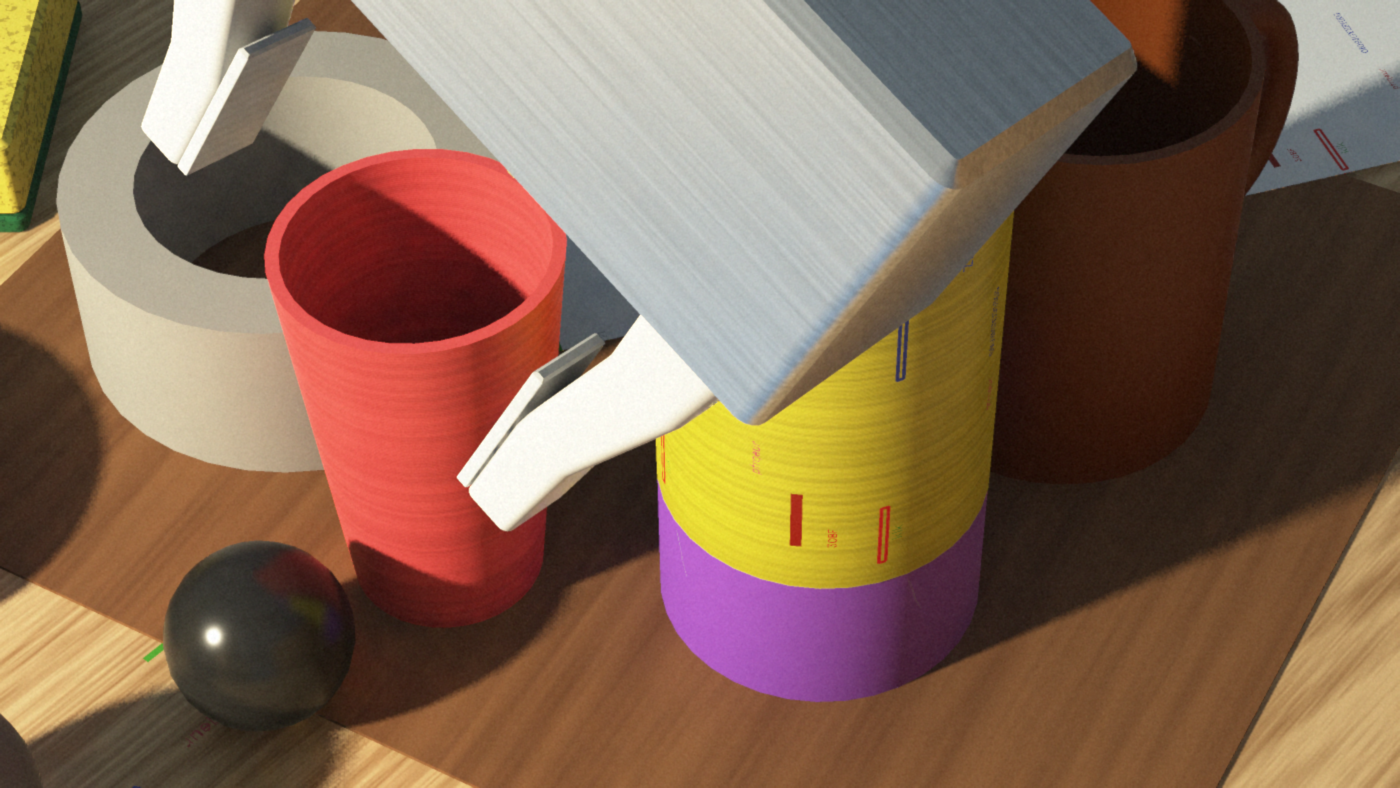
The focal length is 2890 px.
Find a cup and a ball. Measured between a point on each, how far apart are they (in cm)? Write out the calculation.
Cup: pixel (427, 401), depth ≈ 61.3 cm
Ball: pixel (259, 636), depth ≈ 62.9 cm
Gap across the image ≈ 6.4 cm
Depth gap = 62.9 − 61.3 = 1.6 cm
Straight-line distance = √(gap across the image² + depth gap²) = √(6.4² + 1.6²) = 6.6 cm
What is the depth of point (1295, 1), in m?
0.840
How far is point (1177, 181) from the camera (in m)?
0.643
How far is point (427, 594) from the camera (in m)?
0.668
